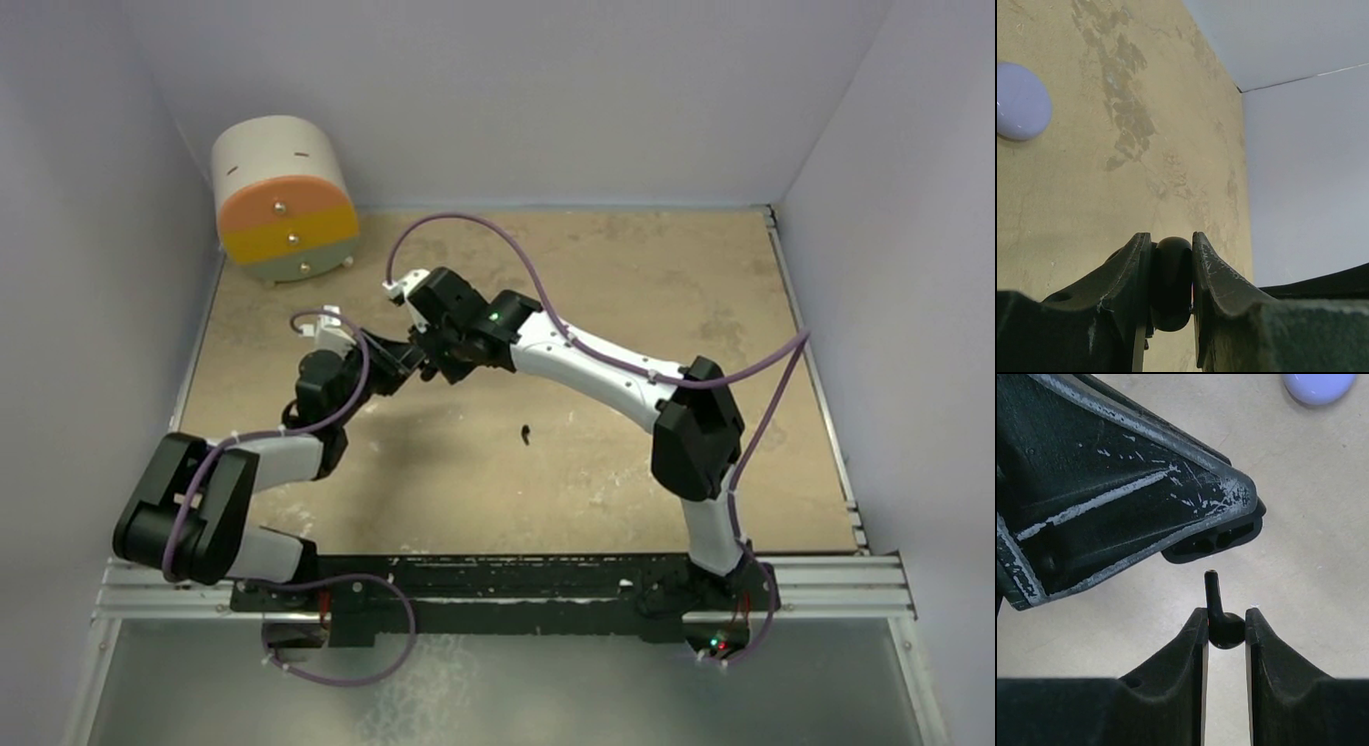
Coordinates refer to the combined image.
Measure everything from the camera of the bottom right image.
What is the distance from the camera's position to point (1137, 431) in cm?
10.4

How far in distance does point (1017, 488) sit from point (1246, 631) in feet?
0.26

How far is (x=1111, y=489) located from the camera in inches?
4.36

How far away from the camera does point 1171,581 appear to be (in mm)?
281

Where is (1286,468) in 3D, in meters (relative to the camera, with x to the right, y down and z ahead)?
(0.075, -0.066, 0.254)

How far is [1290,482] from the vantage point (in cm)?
25.6

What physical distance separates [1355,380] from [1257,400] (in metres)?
0.07

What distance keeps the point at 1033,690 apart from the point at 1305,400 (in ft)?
0.81

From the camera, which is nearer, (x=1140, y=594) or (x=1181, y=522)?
(x=1181, y=522)

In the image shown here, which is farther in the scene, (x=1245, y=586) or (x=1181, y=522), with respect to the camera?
(x=1245, y=586)

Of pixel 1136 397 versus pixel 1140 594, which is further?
pixel 1140 594

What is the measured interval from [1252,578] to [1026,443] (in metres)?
0.20

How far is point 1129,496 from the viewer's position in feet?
0.38

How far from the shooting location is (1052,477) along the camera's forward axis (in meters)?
0.11

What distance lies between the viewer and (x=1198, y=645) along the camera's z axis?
10.0 centimetres

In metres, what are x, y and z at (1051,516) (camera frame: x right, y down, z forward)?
(-0.036, -0.012, 0.105)

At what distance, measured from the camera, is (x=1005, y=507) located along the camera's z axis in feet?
0.33
